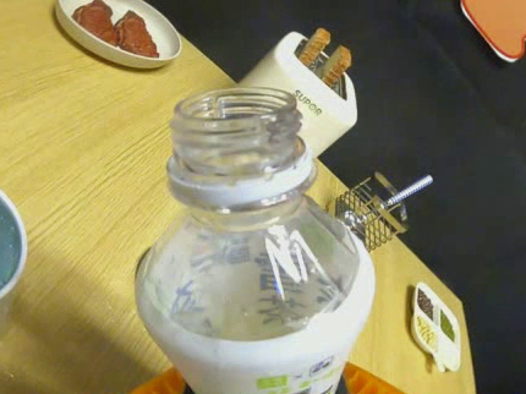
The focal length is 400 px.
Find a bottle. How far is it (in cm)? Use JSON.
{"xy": [252, 273], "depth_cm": 8.0}
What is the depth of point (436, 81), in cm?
57.7
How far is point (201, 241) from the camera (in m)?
0.082
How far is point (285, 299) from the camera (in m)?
0.079
